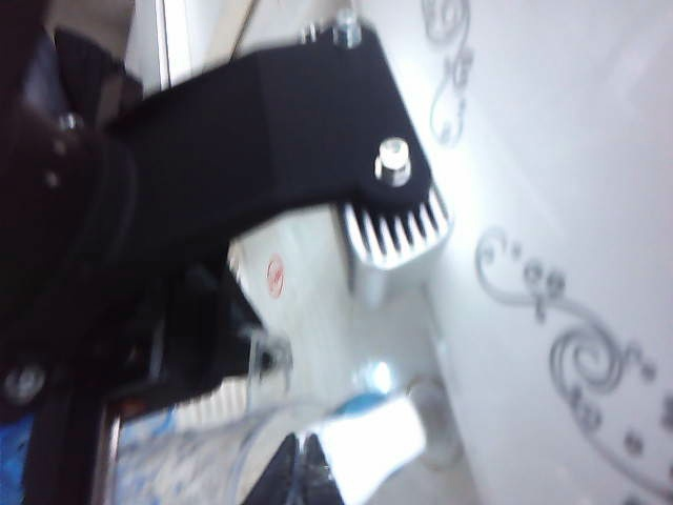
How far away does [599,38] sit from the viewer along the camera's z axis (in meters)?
0.091

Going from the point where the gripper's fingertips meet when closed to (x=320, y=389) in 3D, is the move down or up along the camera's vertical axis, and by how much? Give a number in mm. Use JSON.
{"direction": "down", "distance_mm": 40}

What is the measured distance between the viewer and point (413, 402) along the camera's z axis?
195mm

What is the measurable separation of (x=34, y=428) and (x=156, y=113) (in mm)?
78

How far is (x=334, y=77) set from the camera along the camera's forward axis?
107 millimetres

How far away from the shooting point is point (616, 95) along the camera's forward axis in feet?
0.288

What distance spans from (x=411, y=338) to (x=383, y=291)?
103 mm

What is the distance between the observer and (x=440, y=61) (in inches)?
5.02

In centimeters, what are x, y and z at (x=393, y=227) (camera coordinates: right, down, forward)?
(1.0, -0.5, 9.4)

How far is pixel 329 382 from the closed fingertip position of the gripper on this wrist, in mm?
165

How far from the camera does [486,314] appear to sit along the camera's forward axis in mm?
111

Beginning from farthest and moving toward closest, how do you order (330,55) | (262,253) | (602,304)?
(262,253) → (330,55) → (602,304)

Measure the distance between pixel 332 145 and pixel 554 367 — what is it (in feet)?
0.206

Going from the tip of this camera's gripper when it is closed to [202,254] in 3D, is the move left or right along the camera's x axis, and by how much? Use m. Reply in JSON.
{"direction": "left", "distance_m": 0.021}

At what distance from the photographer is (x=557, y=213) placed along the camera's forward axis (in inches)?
3.80

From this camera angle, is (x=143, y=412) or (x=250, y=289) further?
(x=250, y=289)

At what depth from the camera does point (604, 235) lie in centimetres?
8.9

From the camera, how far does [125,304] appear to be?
0.114 meters

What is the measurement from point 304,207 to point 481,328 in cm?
5.1

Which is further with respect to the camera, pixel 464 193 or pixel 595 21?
pixel 464 193

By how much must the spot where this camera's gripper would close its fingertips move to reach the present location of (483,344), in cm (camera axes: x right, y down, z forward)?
(4.1, -1.5, 1.5)

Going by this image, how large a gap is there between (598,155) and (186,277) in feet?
0.335

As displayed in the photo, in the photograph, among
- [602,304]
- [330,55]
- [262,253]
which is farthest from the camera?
[262,253]

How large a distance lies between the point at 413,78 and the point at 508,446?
98 mm

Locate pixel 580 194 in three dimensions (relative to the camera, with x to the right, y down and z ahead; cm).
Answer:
(4.6, -1.1, 9.3)

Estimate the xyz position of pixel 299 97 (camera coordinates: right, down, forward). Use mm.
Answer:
(-9, -33, 103)

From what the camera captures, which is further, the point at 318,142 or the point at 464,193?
the point at 464,193
